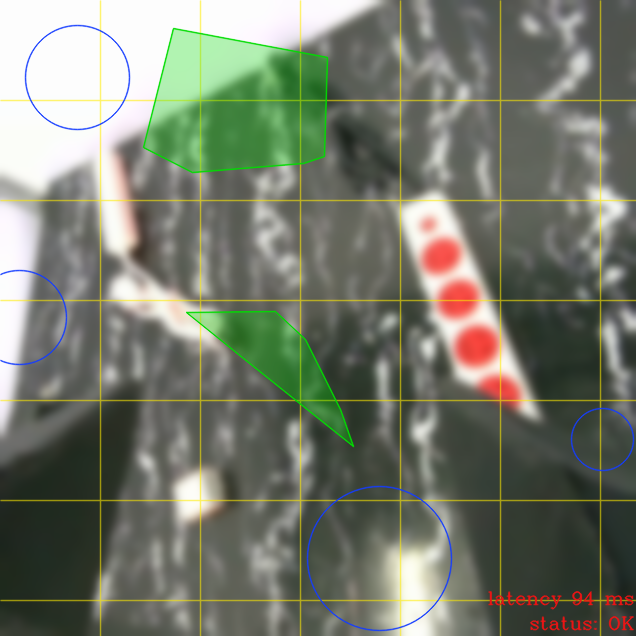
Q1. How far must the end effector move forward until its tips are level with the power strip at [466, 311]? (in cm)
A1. 20.6 centimeters

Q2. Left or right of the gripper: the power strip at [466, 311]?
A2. Right

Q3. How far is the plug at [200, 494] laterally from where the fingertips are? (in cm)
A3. Left: 9.2 centimeters

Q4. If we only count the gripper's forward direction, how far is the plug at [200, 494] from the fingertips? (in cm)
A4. 13.0 centimeters

